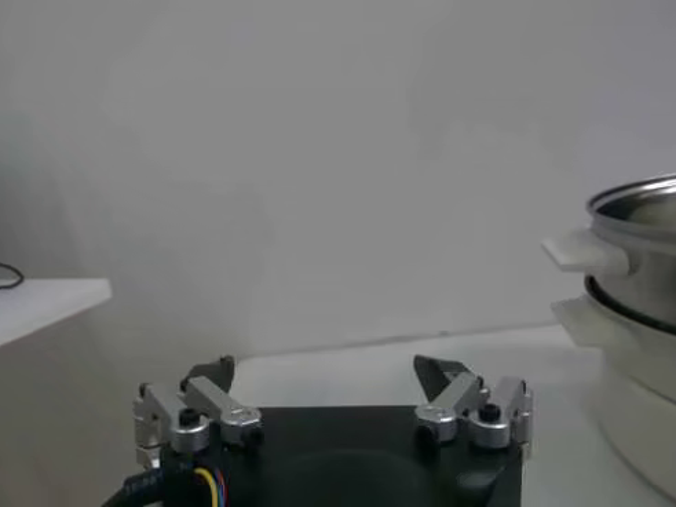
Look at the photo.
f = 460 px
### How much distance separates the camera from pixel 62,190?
69.8 centimetres

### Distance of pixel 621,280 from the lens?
35.2 centimetres

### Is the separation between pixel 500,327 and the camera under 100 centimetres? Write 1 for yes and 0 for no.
1

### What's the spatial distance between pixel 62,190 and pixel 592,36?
79.0 centimetres

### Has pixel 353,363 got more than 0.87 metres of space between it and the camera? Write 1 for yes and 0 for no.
0

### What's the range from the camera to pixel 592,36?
60.4 centimetres

